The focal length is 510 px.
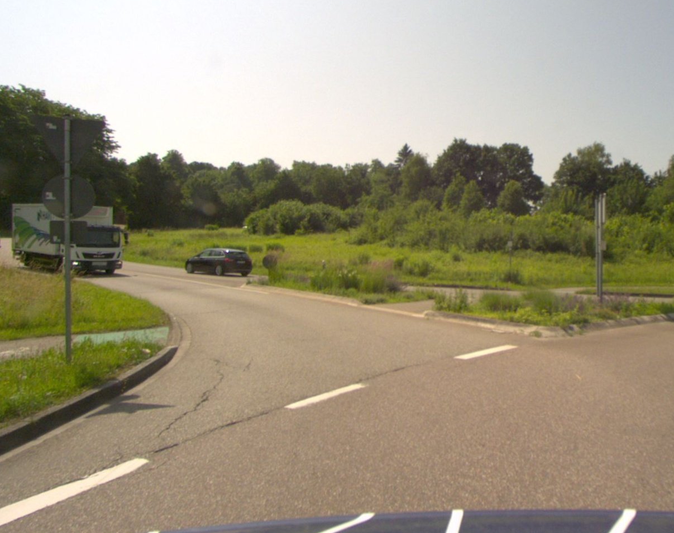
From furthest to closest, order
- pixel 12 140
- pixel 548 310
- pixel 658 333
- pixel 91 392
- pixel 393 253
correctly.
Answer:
pixel 12 140
pixel 393 253
pixel 548 310
pixel 658 333
pixel 91 392

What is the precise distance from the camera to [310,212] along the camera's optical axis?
64.7 m

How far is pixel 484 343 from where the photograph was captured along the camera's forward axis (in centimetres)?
918

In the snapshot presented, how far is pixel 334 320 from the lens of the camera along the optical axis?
13.1 m

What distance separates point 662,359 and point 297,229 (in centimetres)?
5709

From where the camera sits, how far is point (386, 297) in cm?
1665

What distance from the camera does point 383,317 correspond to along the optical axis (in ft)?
43.1

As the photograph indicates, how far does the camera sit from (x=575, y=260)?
2980 cm

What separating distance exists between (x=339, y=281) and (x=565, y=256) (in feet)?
64.3

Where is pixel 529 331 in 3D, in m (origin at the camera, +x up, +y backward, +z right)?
(-1.30, -9.52, 3.85)

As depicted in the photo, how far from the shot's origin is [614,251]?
31.0 meters

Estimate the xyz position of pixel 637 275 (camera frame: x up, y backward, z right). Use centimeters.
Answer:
(-53, -2480, 1644)

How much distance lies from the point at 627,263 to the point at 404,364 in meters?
27.0

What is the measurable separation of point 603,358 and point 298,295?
39.8 ft

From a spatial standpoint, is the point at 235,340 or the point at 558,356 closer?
the point at 558,356

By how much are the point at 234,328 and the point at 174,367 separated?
12.4 feet

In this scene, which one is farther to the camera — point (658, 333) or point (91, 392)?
point (658, 333)

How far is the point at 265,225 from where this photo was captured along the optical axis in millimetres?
66645

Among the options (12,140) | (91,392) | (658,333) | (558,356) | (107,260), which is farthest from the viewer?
(12,140)

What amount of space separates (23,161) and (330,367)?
3483 inches

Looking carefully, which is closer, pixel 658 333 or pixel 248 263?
pixel 658 333

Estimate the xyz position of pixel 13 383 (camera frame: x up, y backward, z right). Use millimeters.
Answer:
(-1402, -7320, -3728)

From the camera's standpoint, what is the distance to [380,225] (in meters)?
49.9
